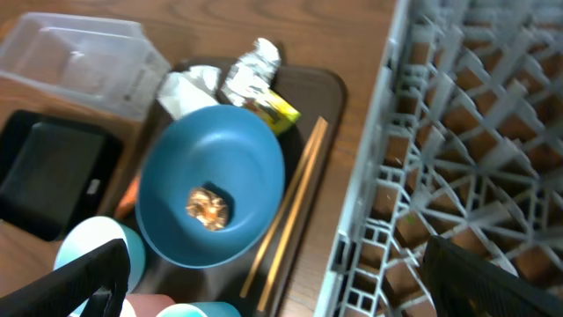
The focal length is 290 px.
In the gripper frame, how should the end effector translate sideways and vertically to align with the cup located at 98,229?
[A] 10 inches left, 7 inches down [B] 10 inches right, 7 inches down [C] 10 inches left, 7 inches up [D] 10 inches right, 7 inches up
A
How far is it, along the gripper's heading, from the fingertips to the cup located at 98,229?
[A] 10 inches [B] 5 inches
A
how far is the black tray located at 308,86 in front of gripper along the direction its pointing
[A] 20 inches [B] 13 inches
B
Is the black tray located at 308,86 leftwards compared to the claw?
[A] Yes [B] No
B
